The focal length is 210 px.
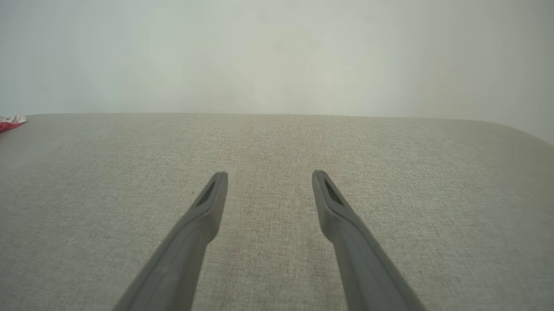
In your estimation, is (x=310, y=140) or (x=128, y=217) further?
(x=310, y=140)

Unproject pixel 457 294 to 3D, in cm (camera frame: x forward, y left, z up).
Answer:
(11.6, -10.4, -7.0)

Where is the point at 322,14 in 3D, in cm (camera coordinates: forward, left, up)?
(39.2, -8.6, 29.7)

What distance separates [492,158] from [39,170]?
0.491 m

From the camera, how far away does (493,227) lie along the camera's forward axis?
0.149 metres

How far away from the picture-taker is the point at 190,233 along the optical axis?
7.5 centimetres

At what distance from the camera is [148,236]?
0.149 meters

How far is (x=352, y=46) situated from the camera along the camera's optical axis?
0.414 meters

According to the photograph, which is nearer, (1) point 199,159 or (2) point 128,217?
(2) point 128,217

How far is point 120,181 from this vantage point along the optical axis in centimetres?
19.6

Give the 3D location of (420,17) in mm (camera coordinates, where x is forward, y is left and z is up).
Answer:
(374, -265, 285)

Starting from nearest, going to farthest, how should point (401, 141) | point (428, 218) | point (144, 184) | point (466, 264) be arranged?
1. point (466, 264)
2. point (428, 218)
3. point (144, 184)
4. point (401, 141)

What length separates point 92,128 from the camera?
30.7cm

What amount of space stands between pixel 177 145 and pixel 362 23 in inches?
15.79

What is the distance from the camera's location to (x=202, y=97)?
0.507 metres

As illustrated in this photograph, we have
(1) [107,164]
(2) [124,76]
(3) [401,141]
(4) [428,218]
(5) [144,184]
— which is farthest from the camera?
(2) [124,76]

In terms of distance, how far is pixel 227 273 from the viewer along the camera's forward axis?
0.129 meters

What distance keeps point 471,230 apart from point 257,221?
156 mm

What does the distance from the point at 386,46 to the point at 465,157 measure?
294 millimetres

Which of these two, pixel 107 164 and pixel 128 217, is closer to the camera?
pixel 128 217

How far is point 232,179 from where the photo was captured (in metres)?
0.195

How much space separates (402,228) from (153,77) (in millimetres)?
576

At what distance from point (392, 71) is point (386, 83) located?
0.024 metres
